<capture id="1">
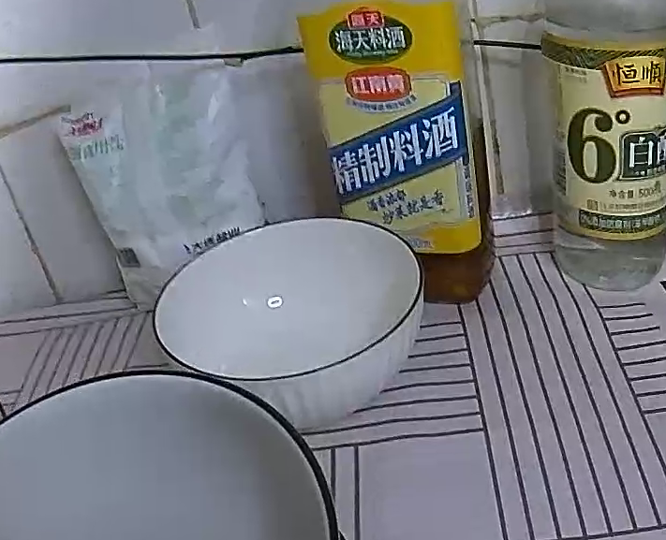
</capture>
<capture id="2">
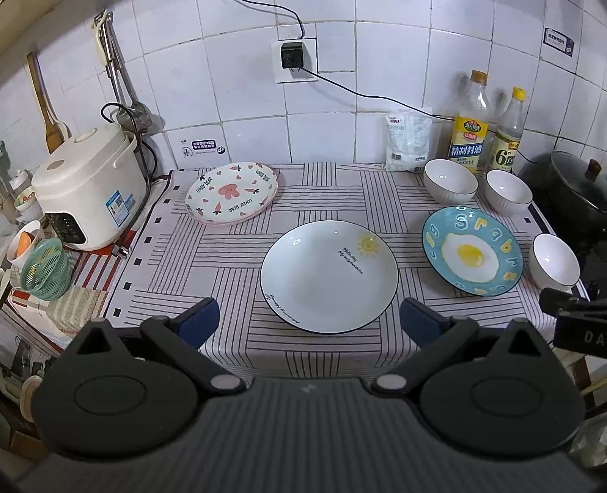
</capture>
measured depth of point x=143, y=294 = 45 cm
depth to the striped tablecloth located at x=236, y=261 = 49 cm
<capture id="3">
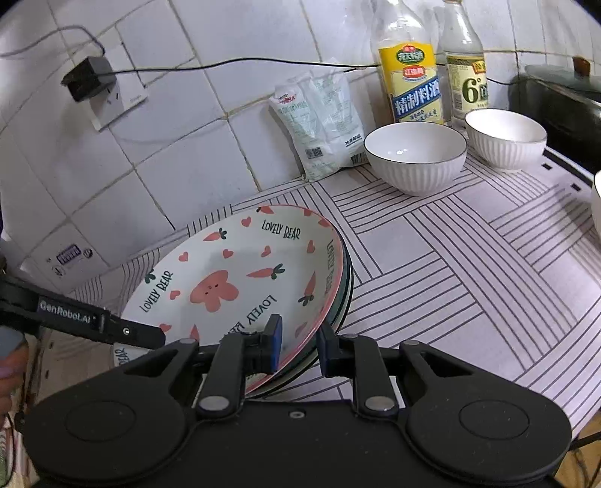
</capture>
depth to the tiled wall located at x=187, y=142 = 34 cm
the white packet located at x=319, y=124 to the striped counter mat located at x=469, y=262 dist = 24 cm
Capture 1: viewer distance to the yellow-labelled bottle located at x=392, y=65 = 31 cm
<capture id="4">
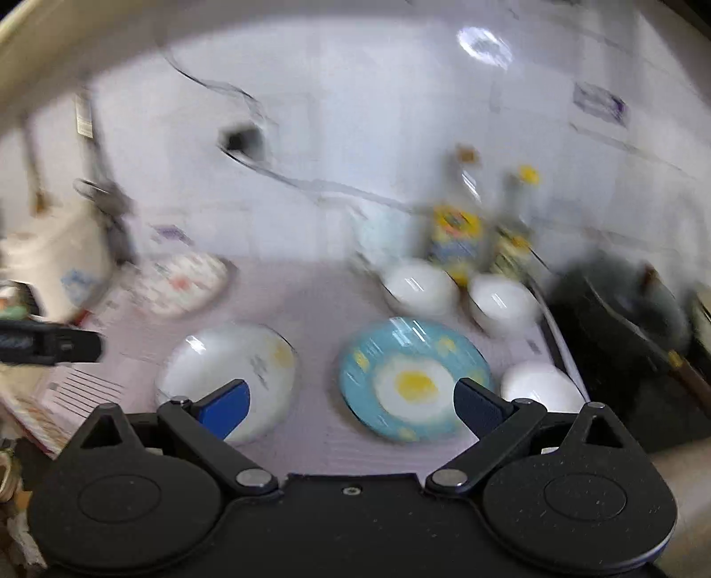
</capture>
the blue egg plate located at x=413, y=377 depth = 45 cm
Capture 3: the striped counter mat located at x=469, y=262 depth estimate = 21 cm
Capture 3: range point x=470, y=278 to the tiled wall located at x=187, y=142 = 37 cm
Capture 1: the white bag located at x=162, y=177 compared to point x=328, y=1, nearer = Point x=328, y=1
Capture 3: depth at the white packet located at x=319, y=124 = 32 cm
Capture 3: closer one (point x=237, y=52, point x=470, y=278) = Point x=470, y=278
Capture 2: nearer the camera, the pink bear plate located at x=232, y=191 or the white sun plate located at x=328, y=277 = The white sun plate
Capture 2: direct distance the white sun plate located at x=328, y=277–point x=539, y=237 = 40 cm
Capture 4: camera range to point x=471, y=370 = 44 cm
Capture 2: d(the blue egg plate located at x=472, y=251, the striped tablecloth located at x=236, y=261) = 42 cm
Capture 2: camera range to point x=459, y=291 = 41 cm
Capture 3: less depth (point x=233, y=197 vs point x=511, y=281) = Point x=511, y=281
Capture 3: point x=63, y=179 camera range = 30 cm
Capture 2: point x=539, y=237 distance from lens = 39 cm
